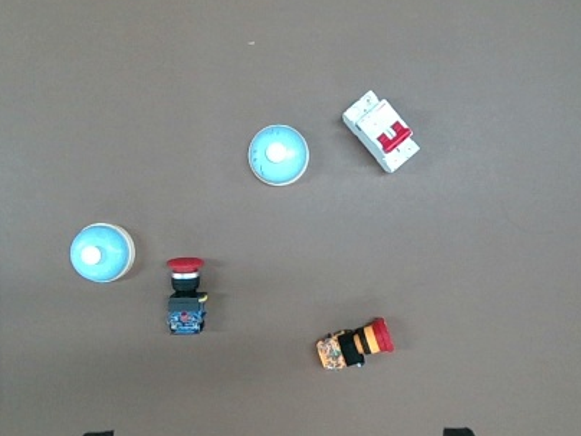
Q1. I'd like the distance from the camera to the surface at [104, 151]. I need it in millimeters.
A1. 611 millimeters

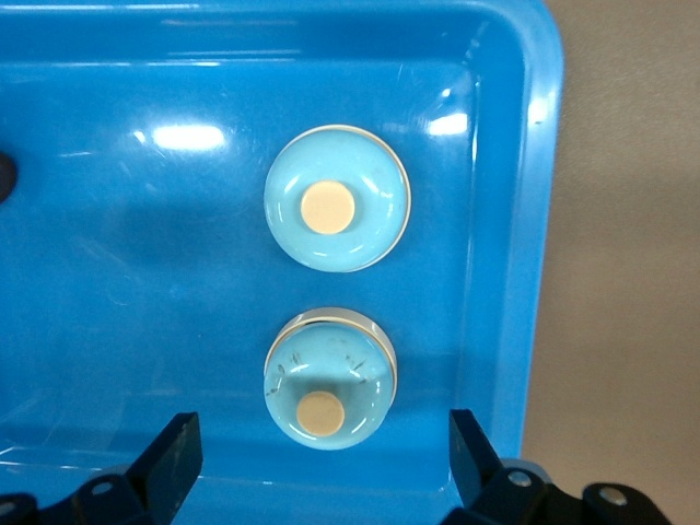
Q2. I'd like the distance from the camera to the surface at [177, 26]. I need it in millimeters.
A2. 167 millimeters

